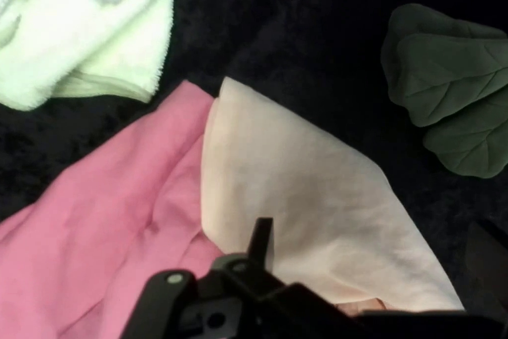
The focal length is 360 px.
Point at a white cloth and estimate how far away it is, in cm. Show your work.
Location: (283, 172)
Edge pixels: (203, 151), (456, 294)
Size in pixels = √((456 - 203)² + (294 - 151)²) = 291 px
Real size ≈ 19.8 cm
Distance = focal length · real size / size in pixels = 360 · 19.8 / 291 = 24.5 cm
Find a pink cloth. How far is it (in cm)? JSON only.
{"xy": [107, 230], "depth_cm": 23.6}
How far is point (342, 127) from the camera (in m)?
0.270
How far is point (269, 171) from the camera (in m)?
0.231
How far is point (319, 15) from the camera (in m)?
0.248
